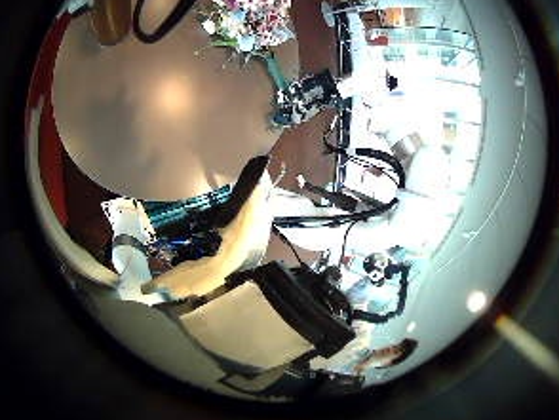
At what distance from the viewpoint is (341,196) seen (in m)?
1.784

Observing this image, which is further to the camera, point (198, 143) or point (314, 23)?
point (314, 23)

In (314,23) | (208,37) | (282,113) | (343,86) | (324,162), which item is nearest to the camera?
(208,37)

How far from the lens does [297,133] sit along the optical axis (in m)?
1.783

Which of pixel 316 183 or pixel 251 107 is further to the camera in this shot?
pixel 316 183

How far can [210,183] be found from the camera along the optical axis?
420mm

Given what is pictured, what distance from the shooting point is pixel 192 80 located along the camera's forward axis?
0.222m

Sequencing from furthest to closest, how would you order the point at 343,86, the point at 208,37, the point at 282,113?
1. the point at 282,113
2. the point at 343,86
3. the point at 208,37

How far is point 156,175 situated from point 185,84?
24.4 cm

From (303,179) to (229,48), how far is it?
2.145 meters

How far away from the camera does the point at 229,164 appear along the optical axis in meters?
0.432

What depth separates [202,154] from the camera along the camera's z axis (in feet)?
1.172

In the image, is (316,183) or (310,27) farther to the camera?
(316,183)

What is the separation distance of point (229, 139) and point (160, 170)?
0.216 m

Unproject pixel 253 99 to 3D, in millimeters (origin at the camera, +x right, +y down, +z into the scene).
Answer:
(-91, -343, 365)

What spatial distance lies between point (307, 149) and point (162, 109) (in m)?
2.137

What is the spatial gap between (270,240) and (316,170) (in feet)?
4.739

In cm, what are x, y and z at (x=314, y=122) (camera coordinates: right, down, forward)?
(58.4, -135.8, 197.3)

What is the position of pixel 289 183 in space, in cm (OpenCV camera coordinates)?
(15.1, -37.7, 210.4)

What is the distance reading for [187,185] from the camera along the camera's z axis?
14.64 inches

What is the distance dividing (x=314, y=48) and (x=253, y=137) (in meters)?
2.295

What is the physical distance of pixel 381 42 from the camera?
850mm

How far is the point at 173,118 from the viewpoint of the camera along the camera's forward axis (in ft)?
0.830
